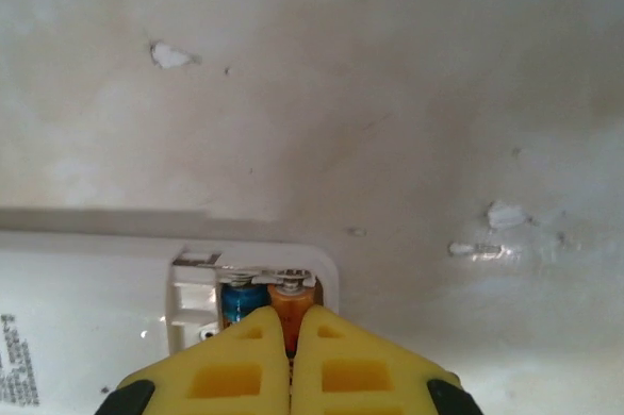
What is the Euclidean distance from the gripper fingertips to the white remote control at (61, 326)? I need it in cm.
Roughly 5.1 centimetres.
